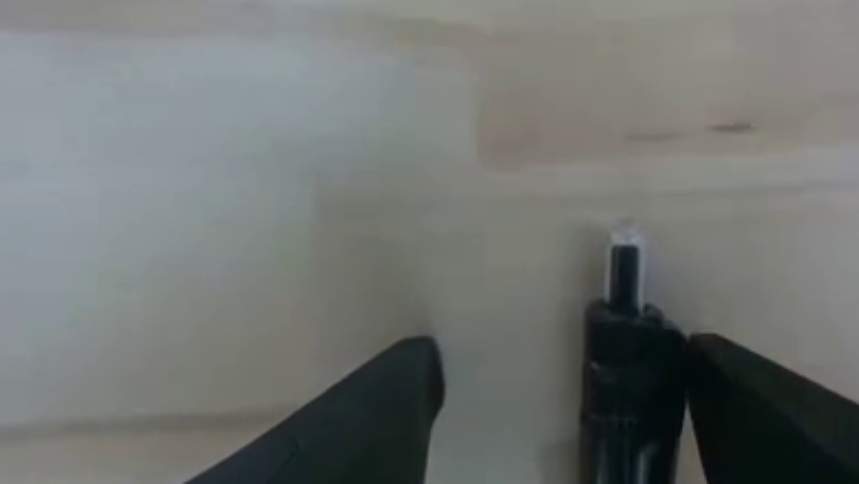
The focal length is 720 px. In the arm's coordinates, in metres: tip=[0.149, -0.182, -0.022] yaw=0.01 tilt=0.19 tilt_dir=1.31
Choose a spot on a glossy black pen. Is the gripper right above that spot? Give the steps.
Glossy black pen: pixel (630, 432)
Going straight down, the gripper lands at: (556, 358)
Error right in the image ≈ 0.009 m
Error up in the image ≈ -0.006 m
Image right, in the arm's axes = (cos(yaw), sin(yaw)) = (cos(0.01), sin(0.01)) = (1.000, 0.010)
Image up, in the arm's axes = (-sin(yaw), cos(yaw)) = (-0.010, 1.000)
Move = error right × image right + error up × image up = 0.009 × (1.000, 0.010) + (-0.006) × (-0.010, 1.000) = (0.009, -0.006) m
Goal = tip + move = (0.149, -0.182) + (0.009, -0.006) = (0.158, -0.188) m
Length of the move = √(0.009² + (-0.006)²) = 0.011 m
Lined up (within 0.02 m)? 0.011 < 0.02, so yes
